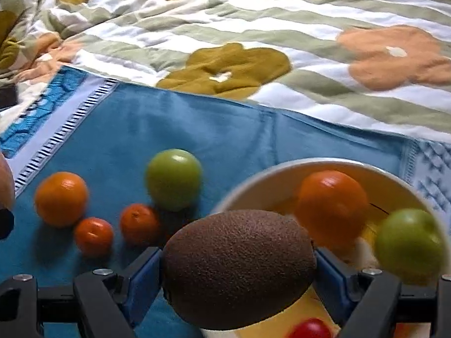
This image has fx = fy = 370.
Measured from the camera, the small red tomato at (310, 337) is 22.9 cm away.
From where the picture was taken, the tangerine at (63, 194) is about 33.3 cm away.
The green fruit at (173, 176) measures 5.3 cm across.
